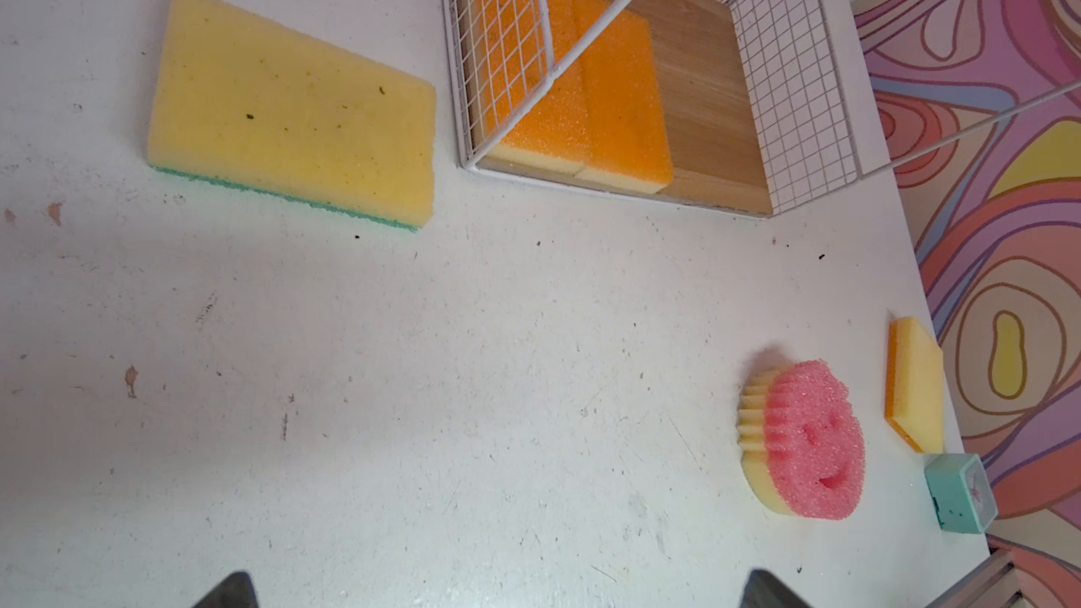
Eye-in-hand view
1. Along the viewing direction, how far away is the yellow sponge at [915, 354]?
0.502 m.
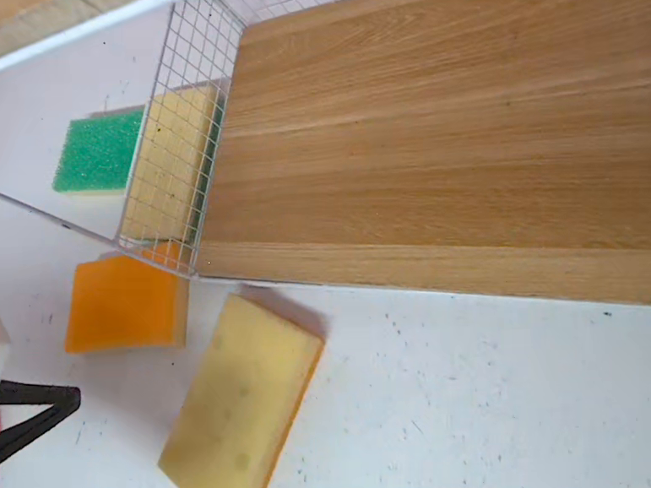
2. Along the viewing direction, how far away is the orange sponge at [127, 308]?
0.433 m.
